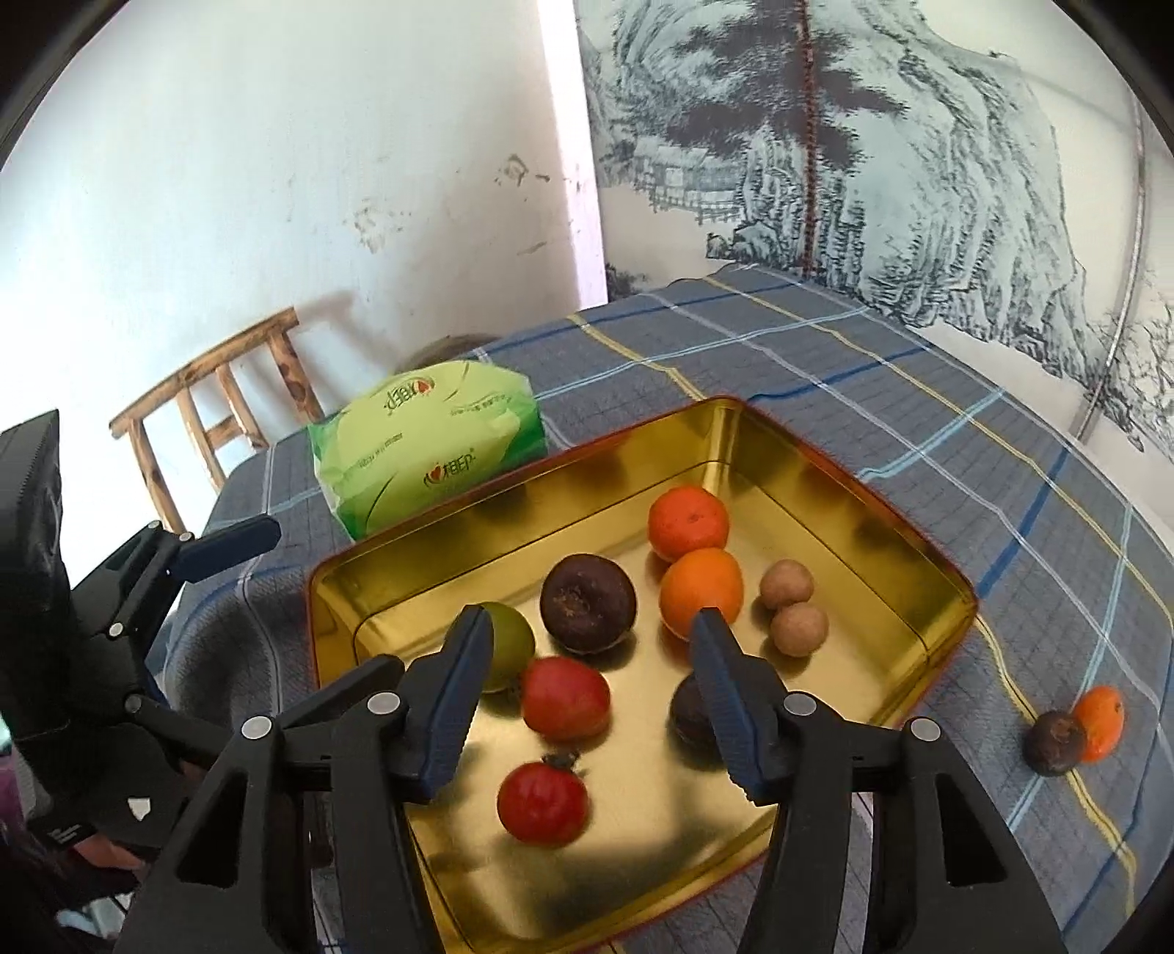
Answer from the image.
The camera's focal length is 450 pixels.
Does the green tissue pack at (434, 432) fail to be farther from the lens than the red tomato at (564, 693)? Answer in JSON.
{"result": "no"}
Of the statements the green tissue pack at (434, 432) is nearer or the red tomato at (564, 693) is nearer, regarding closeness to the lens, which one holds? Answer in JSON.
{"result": "the red tomato is nearer"}
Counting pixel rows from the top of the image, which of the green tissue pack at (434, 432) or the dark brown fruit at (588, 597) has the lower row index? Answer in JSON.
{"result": "the green tissue pack"}
